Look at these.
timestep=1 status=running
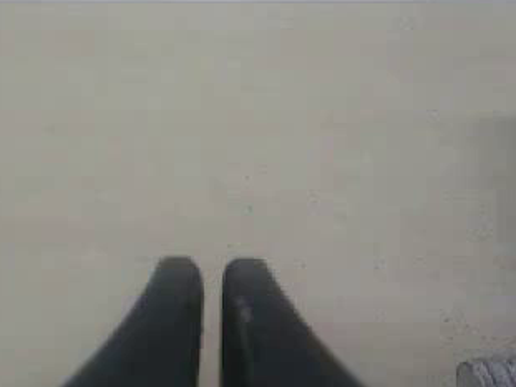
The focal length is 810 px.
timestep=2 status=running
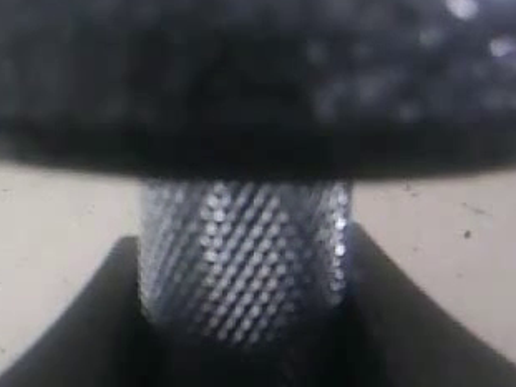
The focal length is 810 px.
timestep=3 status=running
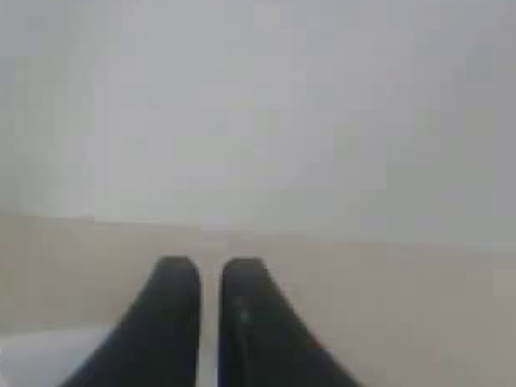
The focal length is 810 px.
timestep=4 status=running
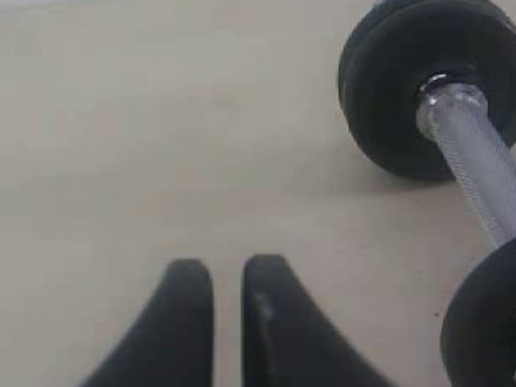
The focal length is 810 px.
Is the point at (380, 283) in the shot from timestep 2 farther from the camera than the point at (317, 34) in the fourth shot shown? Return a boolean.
false

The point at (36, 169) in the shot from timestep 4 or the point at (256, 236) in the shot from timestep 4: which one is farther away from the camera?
the point at (36, 169) in the shot from timestep 4

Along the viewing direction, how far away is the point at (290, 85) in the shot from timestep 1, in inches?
21.7 inches

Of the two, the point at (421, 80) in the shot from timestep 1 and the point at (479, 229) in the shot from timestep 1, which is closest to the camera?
the point at (479, 229) in the shot from timestep 1

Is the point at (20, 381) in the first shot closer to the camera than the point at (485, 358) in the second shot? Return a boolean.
false

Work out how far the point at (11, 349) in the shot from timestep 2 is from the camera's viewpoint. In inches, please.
8.8 inches

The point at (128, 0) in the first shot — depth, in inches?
25.2 inches

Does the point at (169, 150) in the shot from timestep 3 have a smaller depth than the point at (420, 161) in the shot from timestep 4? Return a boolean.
false

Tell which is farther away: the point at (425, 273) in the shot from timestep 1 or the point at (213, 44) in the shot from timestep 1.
the point at (213, 44) in the shot from timestep 1

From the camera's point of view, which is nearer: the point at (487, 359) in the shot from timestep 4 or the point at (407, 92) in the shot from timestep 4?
the point at (487, 359) in the shot from timestep 4

